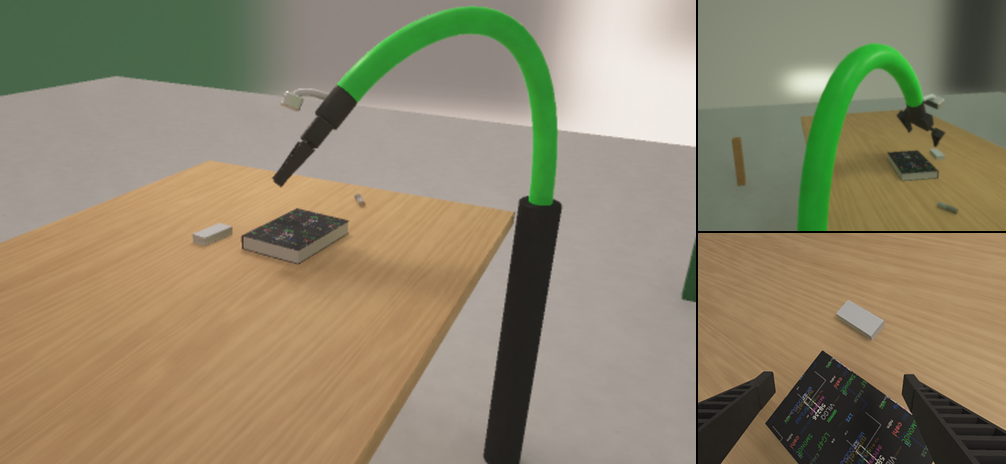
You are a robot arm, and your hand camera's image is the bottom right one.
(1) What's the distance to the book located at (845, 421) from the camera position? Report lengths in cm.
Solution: 19.4 centimetres.
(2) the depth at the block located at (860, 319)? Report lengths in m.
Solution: 0.250 metres.
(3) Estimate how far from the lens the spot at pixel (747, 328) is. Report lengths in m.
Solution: 0.325 metres.
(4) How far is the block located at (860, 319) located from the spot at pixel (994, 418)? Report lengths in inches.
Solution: 7.7 inches.
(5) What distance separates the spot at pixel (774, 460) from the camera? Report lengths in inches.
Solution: 8.8 inches.
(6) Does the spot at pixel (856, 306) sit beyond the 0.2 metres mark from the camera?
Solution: Yes.
